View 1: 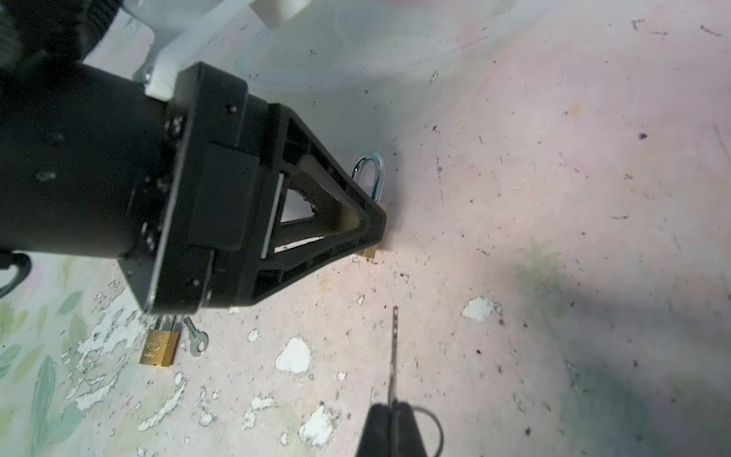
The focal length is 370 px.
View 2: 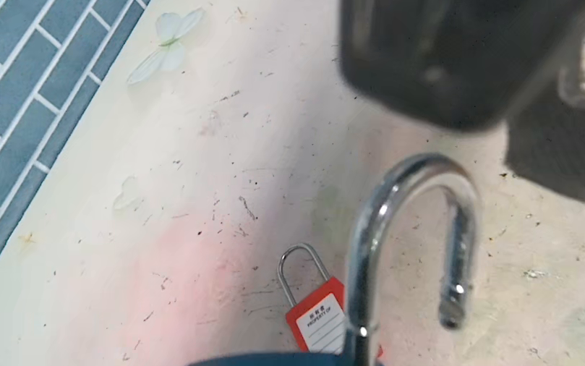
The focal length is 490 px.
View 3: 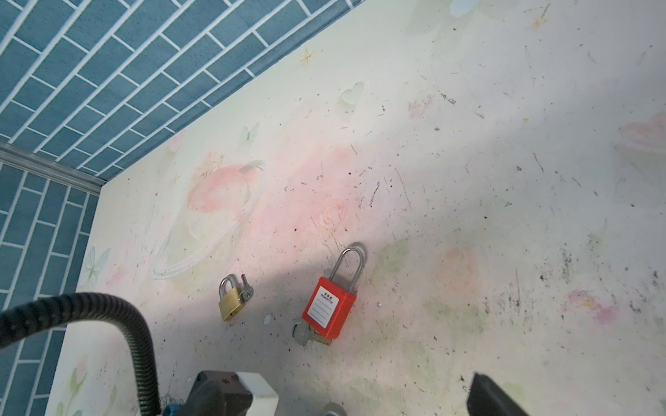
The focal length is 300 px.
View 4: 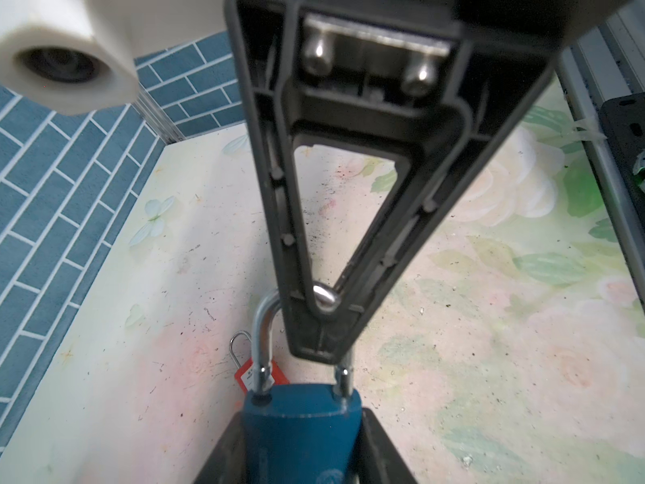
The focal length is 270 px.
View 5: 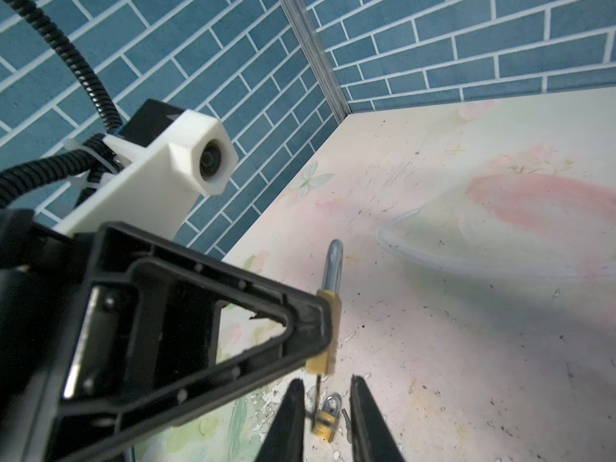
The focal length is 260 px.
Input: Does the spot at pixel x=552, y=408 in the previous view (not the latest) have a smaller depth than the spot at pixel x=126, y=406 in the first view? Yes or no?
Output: yes
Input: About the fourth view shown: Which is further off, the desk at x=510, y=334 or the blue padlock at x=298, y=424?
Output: the desk
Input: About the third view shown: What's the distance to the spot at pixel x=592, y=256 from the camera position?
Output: approximately 21.6 centimeters
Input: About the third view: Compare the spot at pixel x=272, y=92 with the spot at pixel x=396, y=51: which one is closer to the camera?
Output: the spot at pixel x=396, y=51
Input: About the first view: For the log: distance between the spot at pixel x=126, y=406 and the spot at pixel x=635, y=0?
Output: approximately 37.2 centimeters
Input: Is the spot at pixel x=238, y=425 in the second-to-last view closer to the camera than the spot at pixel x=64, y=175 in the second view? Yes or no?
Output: yes
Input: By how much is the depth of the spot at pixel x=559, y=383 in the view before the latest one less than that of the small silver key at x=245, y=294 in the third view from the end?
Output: 18.3 centimeters
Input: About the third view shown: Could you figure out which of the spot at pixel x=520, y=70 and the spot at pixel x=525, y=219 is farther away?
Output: the spot at pixel x=520, y=70
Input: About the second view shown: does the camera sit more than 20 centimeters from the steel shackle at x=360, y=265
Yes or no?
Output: no
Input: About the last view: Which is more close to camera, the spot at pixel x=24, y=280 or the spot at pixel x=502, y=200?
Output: the spot at pixel x=24, y=280
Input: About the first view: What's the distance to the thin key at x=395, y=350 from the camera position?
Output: approximately 18.1 centimeters
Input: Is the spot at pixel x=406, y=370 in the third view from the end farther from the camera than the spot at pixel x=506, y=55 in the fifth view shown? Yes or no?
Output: no
